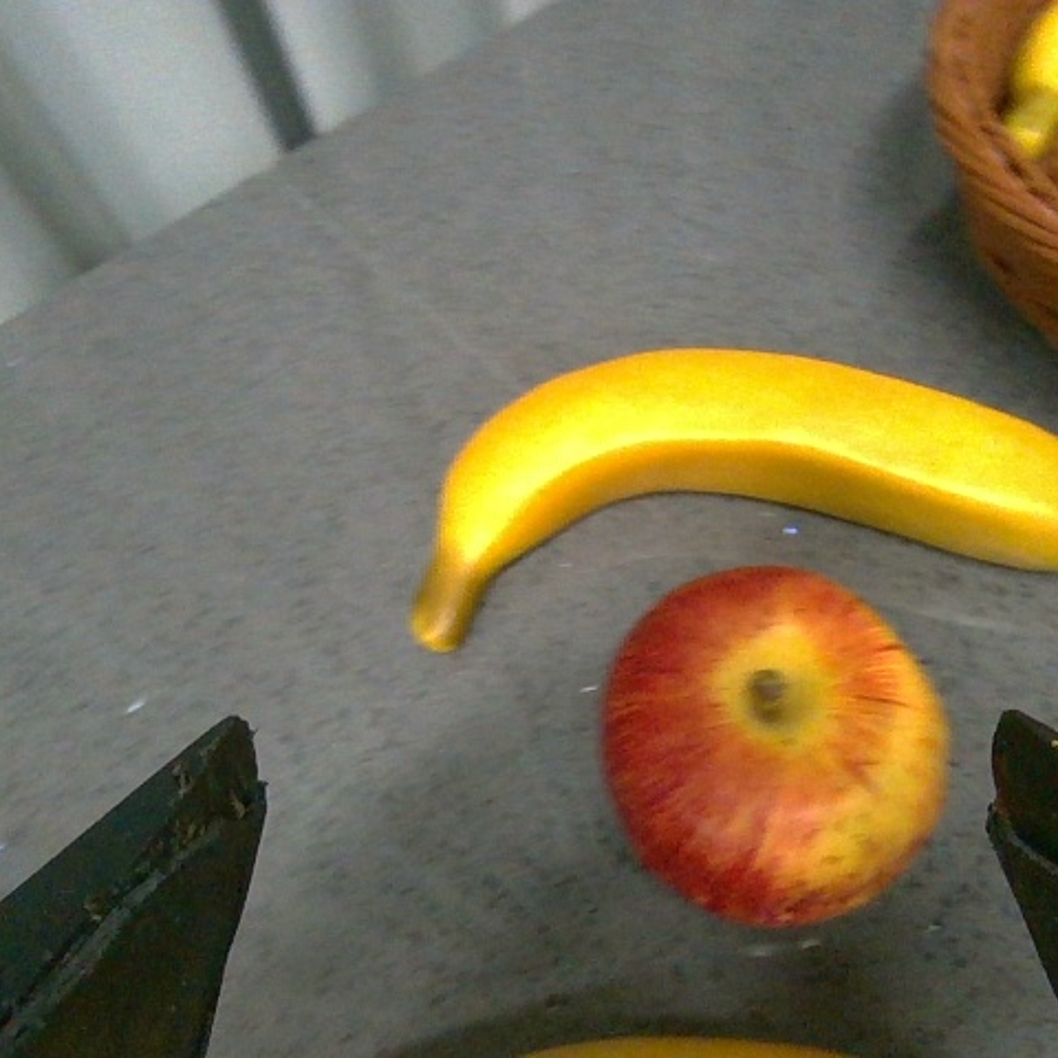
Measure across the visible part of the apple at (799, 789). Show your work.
Physical span ~ 6.7 cm
Endpoints: (659, 601), (878, 894)
Span in the image = sqrt((878 - 659)**2 + (894 - 601)**2) = 366 px
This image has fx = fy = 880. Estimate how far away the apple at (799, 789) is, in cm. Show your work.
Distance = focal length * physical span / span in the image = 880 * 6.7 / 366 = 16.1 cm
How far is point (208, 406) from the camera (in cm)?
32.2
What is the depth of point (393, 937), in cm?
21.2
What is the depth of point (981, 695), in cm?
22.4
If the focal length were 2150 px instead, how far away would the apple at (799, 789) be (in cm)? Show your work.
Distance = focal length * physical span / span in the image = 2150 * 6.7 / 366 = 39.4 cm
